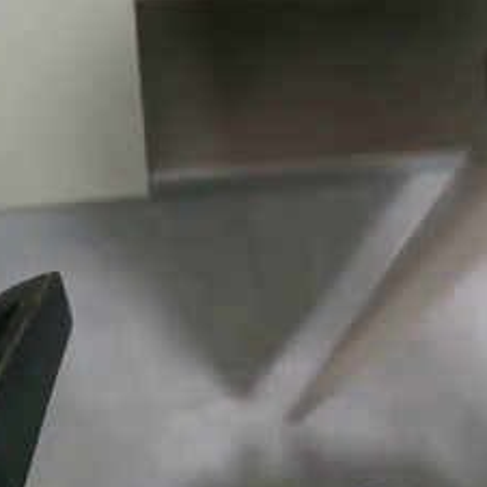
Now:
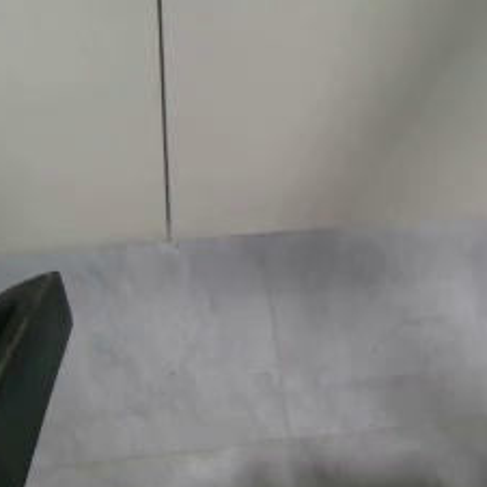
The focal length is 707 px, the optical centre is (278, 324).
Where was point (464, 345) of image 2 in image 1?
[446, 298]
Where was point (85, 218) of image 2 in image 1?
[68, 175]
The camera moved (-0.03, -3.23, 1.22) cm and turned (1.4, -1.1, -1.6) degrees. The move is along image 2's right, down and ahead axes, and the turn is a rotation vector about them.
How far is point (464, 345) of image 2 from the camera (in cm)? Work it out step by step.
Match in image 1: (446, 298)
Lens distortion: small
With the camera's turn undone = (446, 298) rotated by (-1.4, 1.1, 1.6) degrees = (461, 320)
Shift in y = 320 - 345 = -25 px
Pixels from centre = 320 - 324 = -4 px
Depth = (focal length × move down - pixels from centre × move ahead) / shift = (707 × (-3.23) - (-4) × 1.22) / (-25) = (-2283.61 - (-4.88)) / (-25) = -2278.73 / (-25) = 91.1 cm
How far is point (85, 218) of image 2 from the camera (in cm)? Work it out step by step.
Match in image 1: (68, 175)
Lens distortion: small
With the camera's turn undone = (68, 175) rotated by (-1.4, 1.1, 1.6) degrees = (88, 188)
Shift in y = 188 - 218 = -30 px
Pixels from centre = 188 - 324 = -136 px
Depth = (focal length × move down - pixels from centre × move ahead) / shift = (707 × (-3.23) - (-136) × 1.22) / (-30) = (-2283.61 - (-165.92)) / (-30) = -2117.69 / (-30) = 70.6 cm
